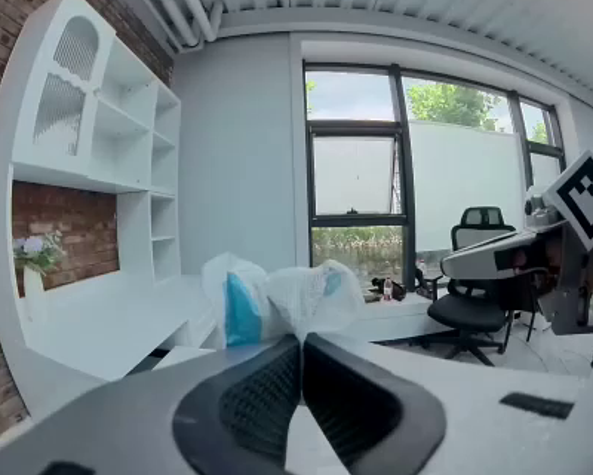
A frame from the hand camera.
Measured in 3D, the distance from the point at <258, 34> to the point at <288, 306> is 8 ft.
Judging by eye, the point at <306, 146> is 5 ft from the camera.
The point at <160, 169> has a depth from the camera of 4 ft.
